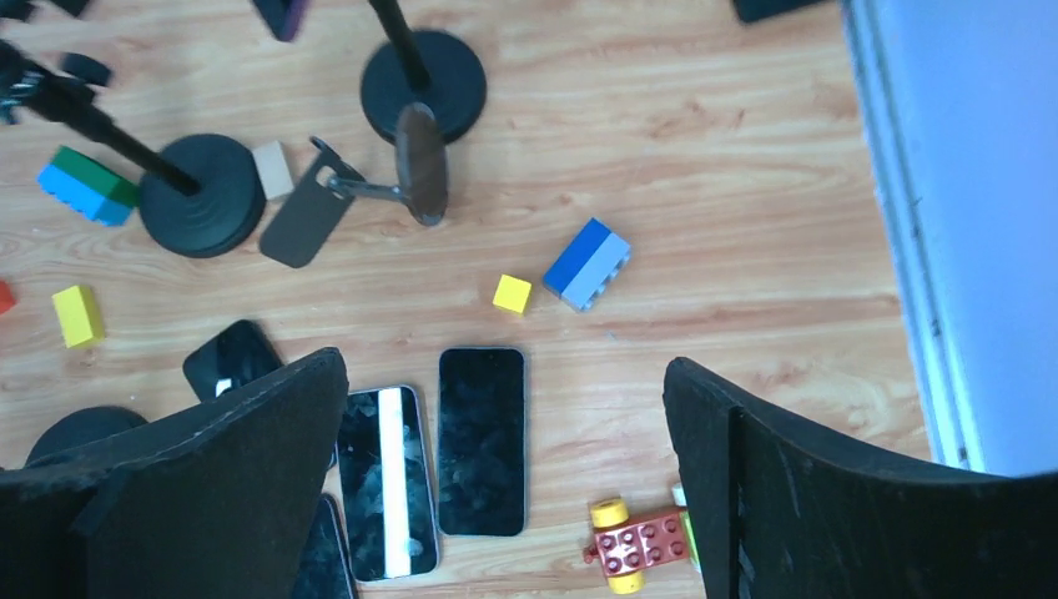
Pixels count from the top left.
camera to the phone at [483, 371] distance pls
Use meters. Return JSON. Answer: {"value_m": 0.430}
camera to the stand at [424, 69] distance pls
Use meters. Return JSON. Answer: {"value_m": 0.444}
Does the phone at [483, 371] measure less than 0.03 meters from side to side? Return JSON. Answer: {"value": false}
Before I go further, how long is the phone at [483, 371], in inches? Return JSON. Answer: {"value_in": 5.6}
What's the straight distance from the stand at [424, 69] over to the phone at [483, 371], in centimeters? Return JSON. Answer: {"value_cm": 25.4}
